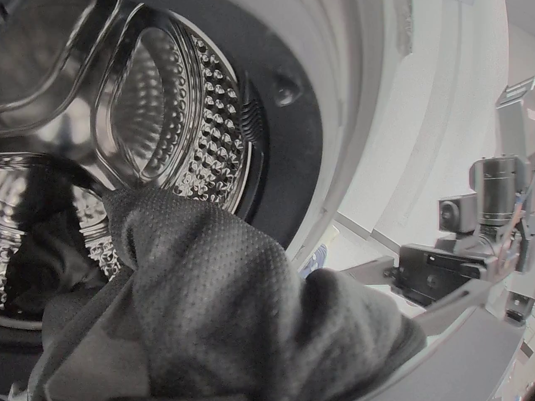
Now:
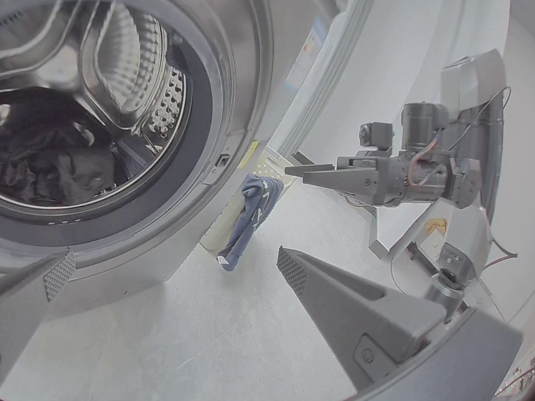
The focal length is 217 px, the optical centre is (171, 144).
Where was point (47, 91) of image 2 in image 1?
[49, 157]
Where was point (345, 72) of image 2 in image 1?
hidden
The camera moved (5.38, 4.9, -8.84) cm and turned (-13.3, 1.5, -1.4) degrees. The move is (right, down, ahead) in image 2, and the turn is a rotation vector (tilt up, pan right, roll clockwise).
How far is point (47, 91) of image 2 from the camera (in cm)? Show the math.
Same point in image 1: (49, 157)
Lens distortion: too large to triangulate
Estimated depth ≈ 39.5 cm
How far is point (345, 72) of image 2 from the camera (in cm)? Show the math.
Same point in image 1: hidden, so can't triangulate
Estimated depth ≈ 182.3 cm
